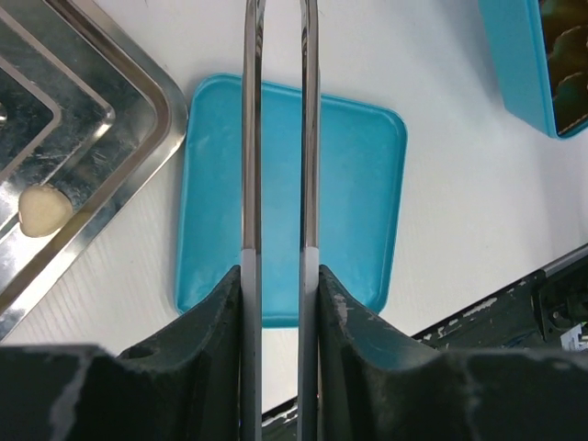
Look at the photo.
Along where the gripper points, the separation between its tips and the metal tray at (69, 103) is 14 cm.
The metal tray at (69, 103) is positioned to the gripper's left.
